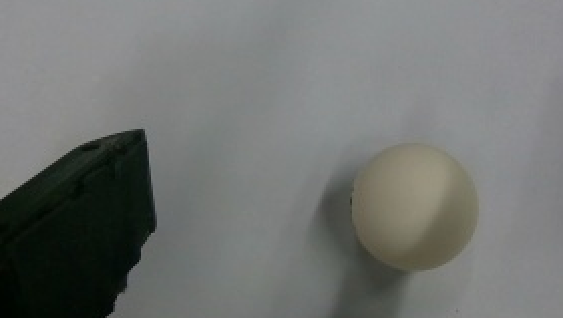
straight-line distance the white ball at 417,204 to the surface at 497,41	4in
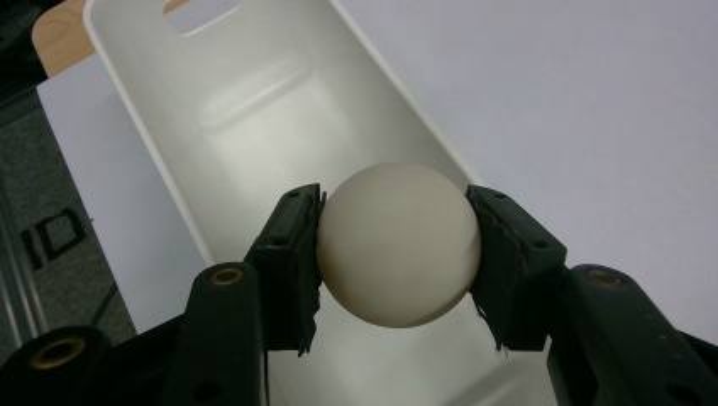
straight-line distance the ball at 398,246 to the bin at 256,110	8in
